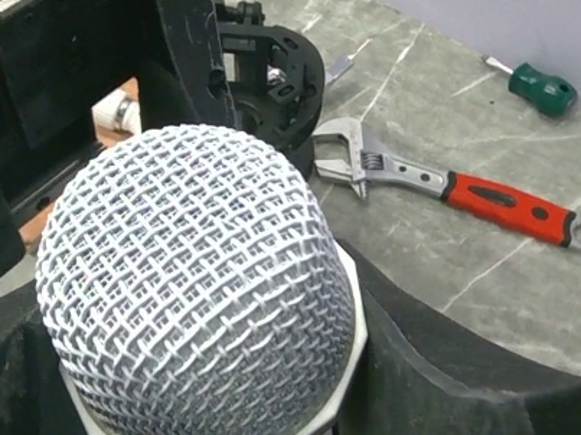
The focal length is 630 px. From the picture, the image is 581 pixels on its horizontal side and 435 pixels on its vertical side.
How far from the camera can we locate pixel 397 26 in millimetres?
646

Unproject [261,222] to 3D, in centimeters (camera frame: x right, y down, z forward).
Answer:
(-0.4, 0.1, 9.2)

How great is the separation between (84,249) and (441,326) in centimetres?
5.3

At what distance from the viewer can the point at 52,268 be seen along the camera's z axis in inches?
3.53

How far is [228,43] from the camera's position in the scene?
376 millimetres

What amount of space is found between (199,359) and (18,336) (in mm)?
26

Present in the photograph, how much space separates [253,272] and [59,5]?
0.320ft

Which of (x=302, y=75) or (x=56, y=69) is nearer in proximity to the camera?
(x=56, y=69)

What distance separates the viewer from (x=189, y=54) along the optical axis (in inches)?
6.67

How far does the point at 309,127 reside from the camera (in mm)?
371

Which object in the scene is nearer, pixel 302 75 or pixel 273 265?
pixel 273 265

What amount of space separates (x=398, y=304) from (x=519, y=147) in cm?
52.5

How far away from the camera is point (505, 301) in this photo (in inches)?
20.43

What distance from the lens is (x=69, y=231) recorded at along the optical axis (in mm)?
89

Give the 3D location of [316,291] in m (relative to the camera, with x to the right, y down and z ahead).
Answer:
(0.004, 0.011, 0.094)

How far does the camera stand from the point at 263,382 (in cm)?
9.0

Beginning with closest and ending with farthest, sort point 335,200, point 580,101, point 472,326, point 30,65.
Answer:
1. point 30,65
2. point 472,326
3. point 335,200
4. point 580,101

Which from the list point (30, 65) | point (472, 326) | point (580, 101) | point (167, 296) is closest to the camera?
point (167, 296)

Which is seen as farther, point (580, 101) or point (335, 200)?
point (580, 101)

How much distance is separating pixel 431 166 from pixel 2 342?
0.52 metres

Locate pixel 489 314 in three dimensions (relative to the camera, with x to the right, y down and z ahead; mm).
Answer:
(156, 76, 513)

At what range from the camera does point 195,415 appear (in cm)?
8.8

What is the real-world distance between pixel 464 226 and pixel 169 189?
0.48 meters
